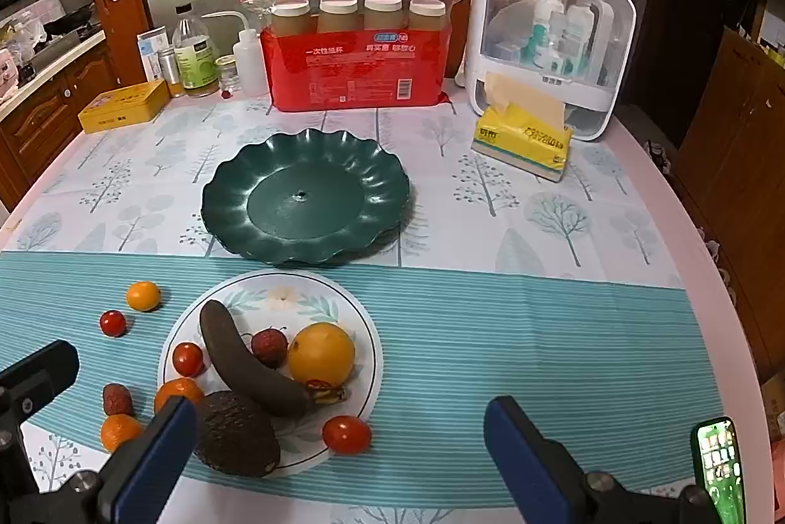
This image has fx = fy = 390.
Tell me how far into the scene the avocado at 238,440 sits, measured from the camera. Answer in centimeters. 24.1
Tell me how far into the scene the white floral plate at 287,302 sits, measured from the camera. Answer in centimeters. 37.1
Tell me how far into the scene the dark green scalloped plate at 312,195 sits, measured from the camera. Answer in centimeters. 45.3
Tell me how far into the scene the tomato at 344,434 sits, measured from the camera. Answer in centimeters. 26.7
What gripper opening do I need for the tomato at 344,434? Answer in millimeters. 36
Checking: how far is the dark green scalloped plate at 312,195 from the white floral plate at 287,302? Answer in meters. 0.150
